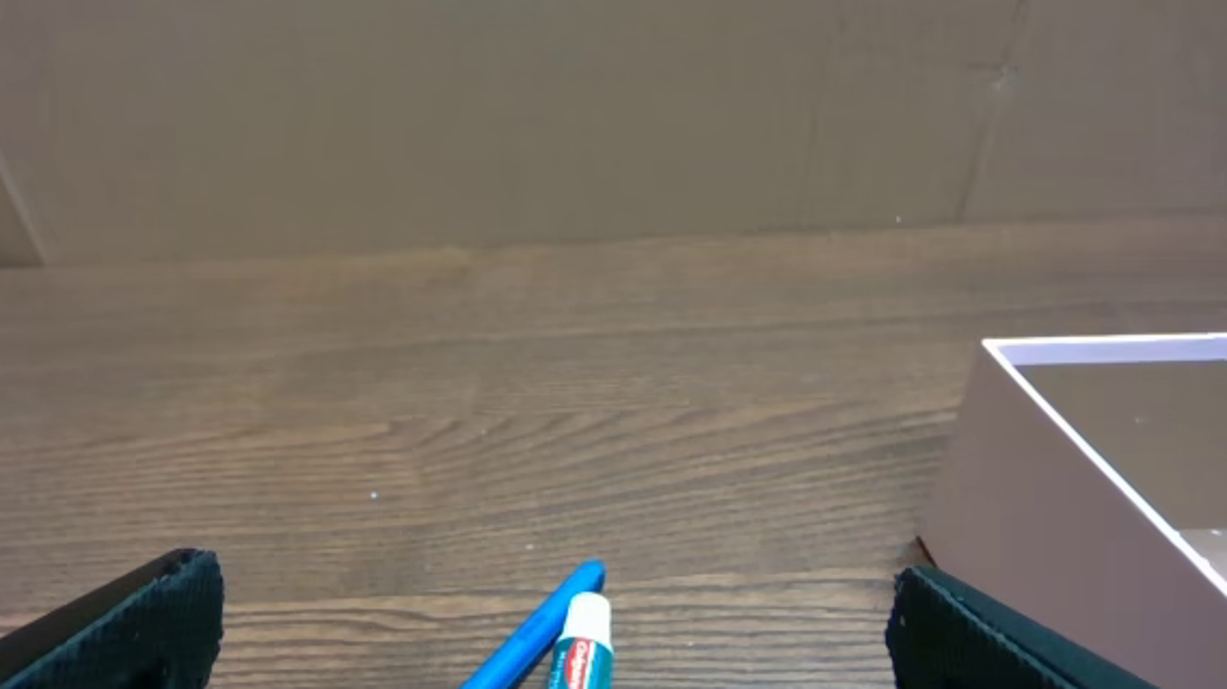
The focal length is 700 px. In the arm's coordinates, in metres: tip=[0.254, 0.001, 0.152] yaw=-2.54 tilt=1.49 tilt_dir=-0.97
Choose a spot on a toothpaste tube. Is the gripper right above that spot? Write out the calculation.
Toothpaste tube: pixel (582, 655)
Going straight down, the gripper lands: below the picture
Offset right in the picture ~ 0.006 m
Offset up in the picture ~ 0.089 m
Picture right, in the arm's axes = (cos(yaw), sin(yaw)) = (cos(-2.54), sin(-2.54)) = (-0.824, -0.566)
Picture up, in the arm's axes = (-sin(yaw), cos(yaw)) = (0.566, -0.824)
Move = offset right * picture right + offset up * picture up = 0.006 * (-0.824, -0.566) + 0.089 * (0.566, -0.824) = (0.045, -0.077) m
Goal = tip + move = (0.254, 0.001) + (0.045, -0.077) = (0.299, -0.076) m
Length of the move = sqrt(0.045**2 + (-0.077)**2) = 0.089 m
Lined up (within 0.02 m)? 0.089 >= 0.02, so no
